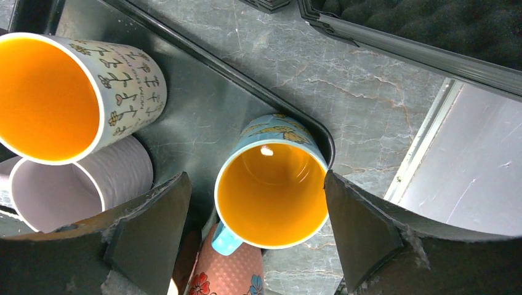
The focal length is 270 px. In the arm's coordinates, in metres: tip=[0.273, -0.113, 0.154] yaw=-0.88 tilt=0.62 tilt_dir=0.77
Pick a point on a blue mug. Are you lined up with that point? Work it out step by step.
Blue mug: pixel (269, 192)
Going straight down, the gripper lands at: (266, 128)
Gap right in the picture ≈ 0.005 m
Gap up in the picture ≈ -0.064 m
Picture right, in the arm's axes = (cos(yaw), sin(yaw)) = (cos(-0.88), sin(-0.88)) = (0.637, -0.771)
Picture up, in the arm's axes = (-sin(yaw), cos(yaw)) = (0.771, 0.637)
Move = gap right · picture right + gap up · picture up = 0.005 · (0.637, -0.771) + (-0.064) · (0.771, 0.637) = (-0.046, -0.045) m
Goal = tip + move = (0.273, -0.113) + (-0.046, -0.045) = (0.227, -0.158) m
Distance to move = √((-0.046)² + (-0.045)²) = 0.064 m
Lined up (within 0.02 m)? 0.064 ≥ 0.02, so no
